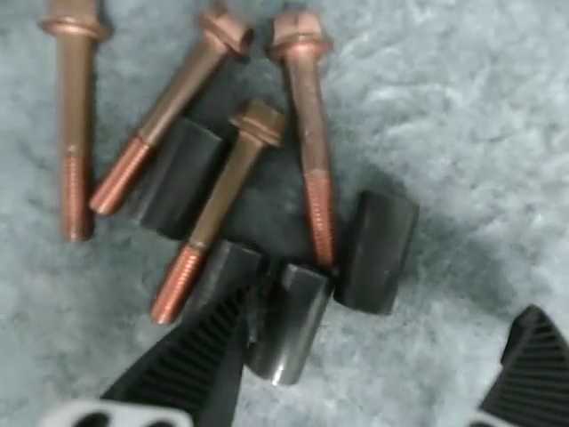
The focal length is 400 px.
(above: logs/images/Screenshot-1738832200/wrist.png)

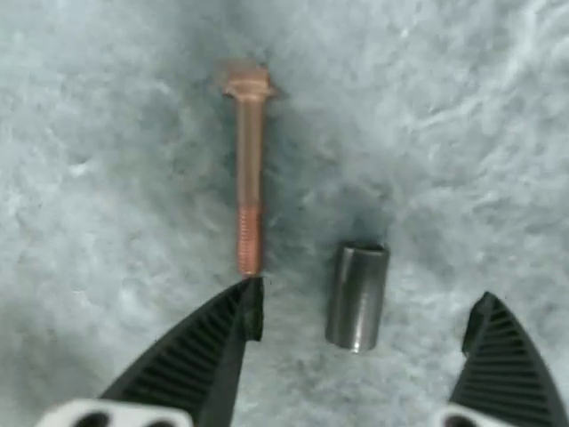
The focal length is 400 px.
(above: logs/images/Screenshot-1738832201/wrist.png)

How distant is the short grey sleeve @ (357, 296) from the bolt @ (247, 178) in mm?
Around 54 mm.
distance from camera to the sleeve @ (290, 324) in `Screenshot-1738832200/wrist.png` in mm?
Somewhere near 115 mm.
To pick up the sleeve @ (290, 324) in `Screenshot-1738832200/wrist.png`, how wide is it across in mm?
Just about 15 mm.
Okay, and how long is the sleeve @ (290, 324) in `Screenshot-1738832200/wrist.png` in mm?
It measures roughly 34 mm.
